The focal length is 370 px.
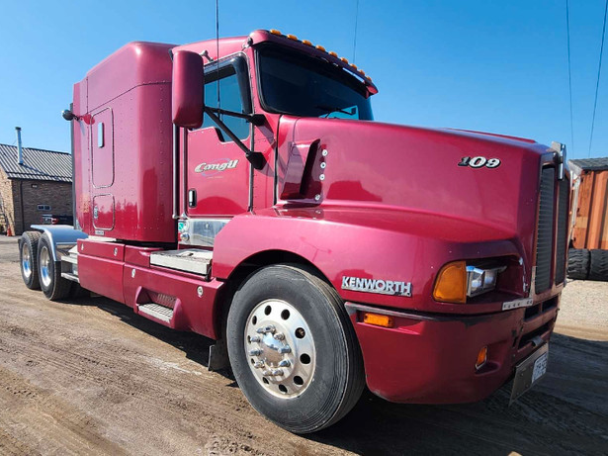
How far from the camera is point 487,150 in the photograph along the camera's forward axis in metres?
2.32

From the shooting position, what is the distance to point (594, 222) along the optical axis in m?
9.83

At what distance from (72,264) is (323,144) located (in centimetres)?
485

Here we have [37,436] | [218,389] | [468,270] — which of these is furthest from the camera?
[218,389]

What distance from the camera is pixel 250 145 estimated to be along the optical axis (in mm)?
3058

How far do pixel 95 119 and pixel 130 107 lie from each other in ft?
3.63

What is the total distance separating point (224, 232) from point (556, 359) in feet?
12.3

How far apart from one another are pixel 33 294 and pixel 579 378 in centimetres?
813

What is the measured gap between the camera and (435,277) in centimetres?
188

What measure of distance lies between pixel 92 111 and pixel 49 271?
298 cm

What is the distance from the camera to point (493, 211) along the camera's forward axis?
2219mm

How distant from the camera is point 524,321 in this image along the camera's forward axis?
2196 mm

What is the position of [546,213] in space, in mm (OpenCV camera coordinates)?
(1567, -96, 2427)

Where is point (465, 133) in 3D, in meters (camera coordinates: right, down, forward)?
(1.14, -0.67, 2.66)

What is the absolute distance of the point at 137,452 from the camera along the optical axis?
7.31 feet

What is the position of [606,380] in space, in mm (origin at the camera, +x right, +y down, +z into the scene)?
(2835, 1427, 3520)

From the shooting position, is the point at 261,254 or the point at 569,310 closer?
the point at 261,254

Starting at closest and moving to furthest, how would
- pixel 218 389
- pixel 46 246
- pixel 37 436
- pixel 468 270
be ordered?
1. pixel 468 270
2. pixel 37 436
3. pixel 218 389
4. pixel 46 246

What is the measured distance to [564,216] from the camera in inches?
111

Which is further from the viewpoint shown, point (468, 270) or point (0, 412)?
point (0, 412)

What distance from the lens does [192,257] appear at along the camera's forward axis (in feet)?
11.0

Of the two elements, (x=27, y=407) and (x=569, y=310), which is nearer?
(x=27, y=407)

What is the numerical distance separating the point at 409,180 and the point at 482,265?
0.68 meters
